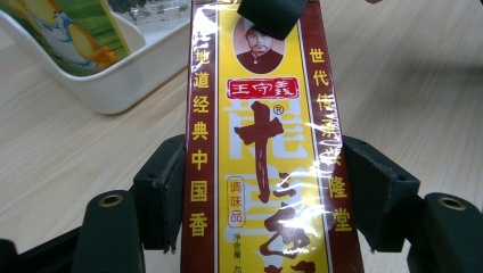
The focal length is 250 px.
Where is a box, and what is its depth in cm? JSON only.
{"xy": [269, 218], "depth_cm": 7.2}
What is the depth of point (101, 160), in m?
0.192
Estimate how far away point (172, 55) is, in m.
0.219
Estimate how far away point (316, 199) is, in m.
0.074
